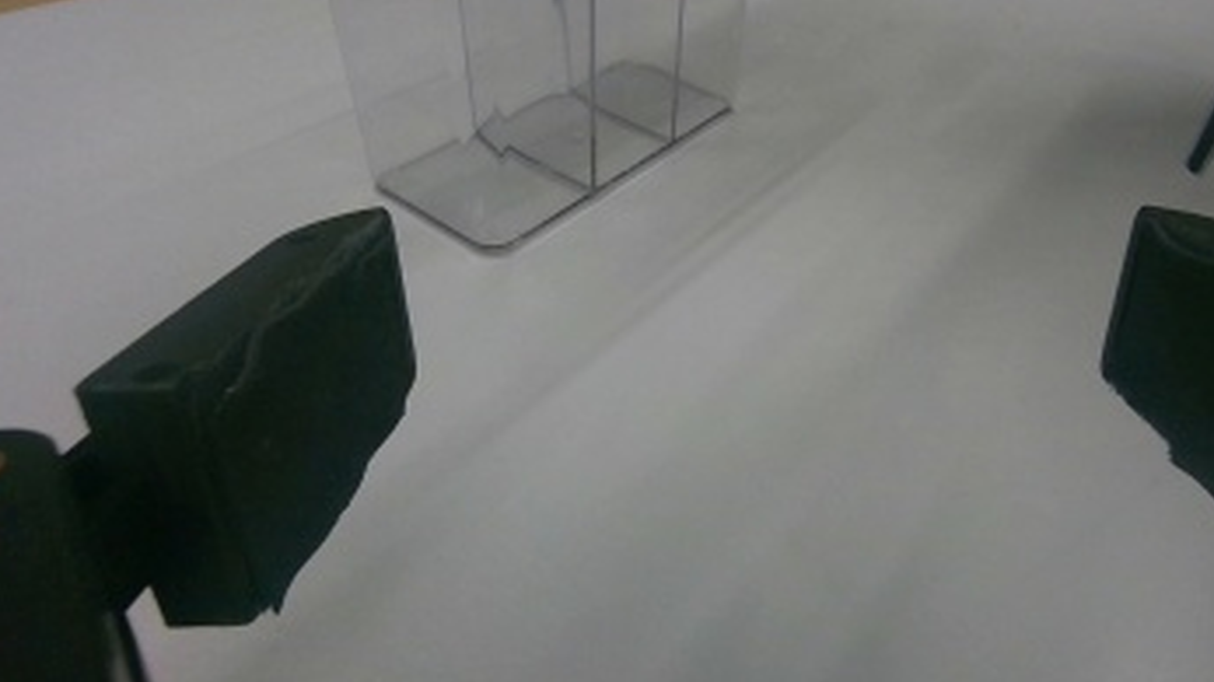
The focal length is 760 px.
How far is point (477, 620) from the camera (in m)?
0.142
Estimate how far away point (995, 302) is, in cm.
22.4
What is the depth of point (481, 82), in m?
0.192
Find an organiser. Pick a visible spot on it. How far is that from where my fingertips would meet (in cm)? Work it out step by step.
Where the fingertips would meet: at (771, 290), depth ~ 11.2 cm
Organiser: at (540, 50), depth ~ 19.7 cm
Ahead = object depth - fingertip depth = 19.7 - 11.2 = 8.5 cm
Right of the fingertips ~ -5.2 cm
Down from the fingertips ~ -6.1 cm
Straight-line distance = sqrt(ahead**2 + right**2 + down**2) = sqrt(8.5**2 + (-5.2)**2 + (-6.1)**2) = 11.7 cm
